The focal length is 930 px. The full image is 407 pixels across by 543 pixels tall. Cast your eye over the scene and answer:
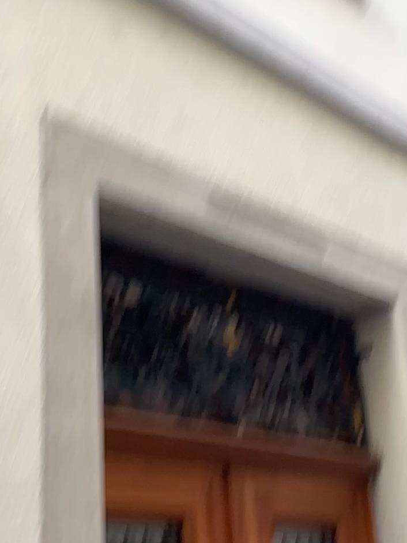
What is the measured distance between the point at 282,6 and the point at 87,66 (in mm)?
1377

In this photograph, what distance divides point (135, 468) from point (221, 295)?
77 cm

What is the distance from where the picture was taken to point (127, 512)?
9.30 ft

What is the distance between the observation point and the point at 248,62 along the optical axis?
356 centimetres

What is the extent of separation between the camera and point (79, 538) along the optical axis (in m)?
2.27

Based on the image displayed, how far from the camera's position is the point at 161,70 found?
3.14m

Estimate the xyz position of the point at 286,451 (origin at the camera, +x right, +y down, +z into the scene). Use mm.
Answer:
(296, 637, 3310)

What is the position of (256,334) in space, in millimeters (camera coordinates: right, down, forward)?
(198, 235, 3460)

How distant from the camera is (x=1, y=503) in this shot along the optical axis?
2.15 meters

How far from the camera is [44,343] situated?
2386 mm

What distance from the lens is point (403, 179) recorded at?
4301 mm

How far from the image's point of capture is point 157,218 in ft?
9.63

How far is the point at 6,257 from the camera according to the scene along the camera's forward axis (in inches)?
93.9

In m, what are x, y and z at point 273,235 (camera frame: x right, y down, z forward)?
(0.26, -0.13, 3.35)
